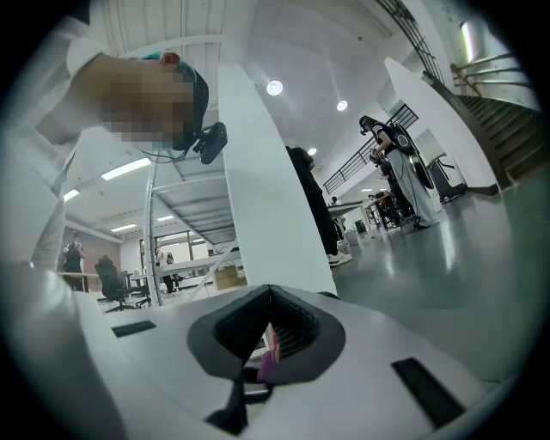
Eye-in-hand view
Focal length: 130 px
**Question:** Estimate depth: the point at (x=292, y=113). [m]
**Answer:** 4.09 m.

**Question:** Camera-to-point at (x=340, y=295) range, in m?
**Answer:** 0.47 m.

**Question:** How far apart, point to point, are the point at (x=340, y=295) and the point at (x=292, y=113), in m?
**Answer:** 5.79 m.

**Question:** Work out how far the point at (x=346, y=282) is from the point at (x=290, y=129). [m]
**Answer:** 6.05 m.

**Question:** Which one is more in the foreground, the point at (x=394, y=206) or the point at (x=290, y=129)?
**Answer:** The point at (x=394, y=206).

**Question:** Estimate depth: the point at (x=275, y=113). [m]
**Answer:** 3.96 m.

**Question:** Kindly provide the distance between the point at (x=394, y=206) and the point at (x=259, y=102). [m]
**Answer:** 3.49 m.

**Question:** Range to the point at (x=346, y=282), in m?
**Answer:** 0.59 m.

